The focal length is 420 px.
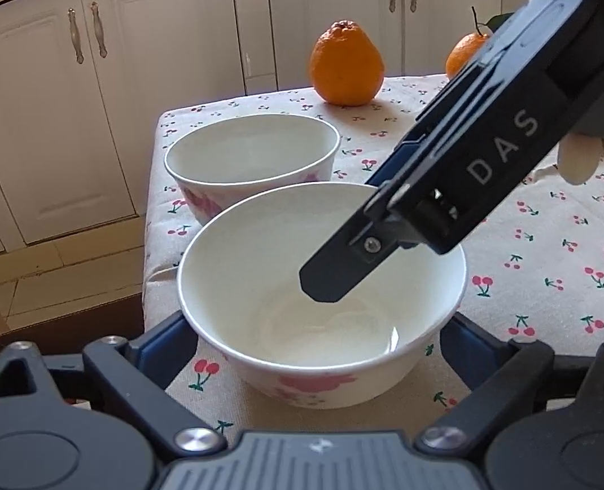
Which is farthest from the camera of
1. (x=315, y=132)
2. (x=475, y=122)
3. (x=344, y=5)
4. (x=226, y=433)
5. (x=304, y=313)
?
(x=344, y=5)

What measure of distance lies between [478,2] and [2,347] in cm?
145.3

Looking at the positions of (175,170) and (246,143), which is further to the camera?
(246,143)

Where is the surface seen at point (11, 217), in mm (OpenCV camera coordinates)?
(-853, -63, 1020)

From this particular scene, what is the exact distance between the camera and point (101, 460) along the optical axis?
0.171ft

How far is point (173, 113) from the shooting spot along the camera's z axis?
467 millimetres

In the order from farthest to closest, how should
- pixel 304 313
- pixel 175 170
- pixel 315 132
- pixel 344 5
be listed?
pixel 344 5 → pixel 315 132 → pixel 175 170 → pixel 304 313

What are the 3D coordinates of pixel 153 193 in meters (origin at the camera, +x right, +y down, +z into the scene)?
(-0.120, -0.040, 0.326)

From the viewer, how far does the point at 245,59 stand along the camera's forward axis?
3.278 ft

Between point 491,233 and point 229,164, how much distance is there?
0.600 feet

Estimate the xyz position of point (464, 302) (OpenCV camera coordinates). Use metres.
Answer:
(0.084, 0.031, 0.207)

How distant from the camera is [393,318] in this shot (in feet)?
0.57

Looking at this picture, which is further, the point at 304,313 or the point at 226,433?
the point at 304,313

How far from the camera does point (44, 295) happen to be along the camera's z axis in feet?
3.51

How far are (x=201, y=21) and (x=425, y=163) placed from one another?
100.4 centimetres

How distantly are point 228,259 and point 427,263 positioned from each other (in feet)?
0.27

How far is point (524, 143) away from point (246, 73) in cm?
104.7

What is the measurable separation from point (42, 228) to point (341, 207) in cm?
118.1

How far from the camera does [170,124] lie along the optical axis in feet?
1.45

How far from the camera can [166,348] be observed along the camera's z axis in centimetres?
11.8

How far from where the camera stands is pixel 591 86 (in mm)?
74

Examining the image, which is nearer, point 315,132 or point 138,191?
point 315,132

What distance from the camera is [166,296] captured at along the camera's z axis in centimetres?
22.7
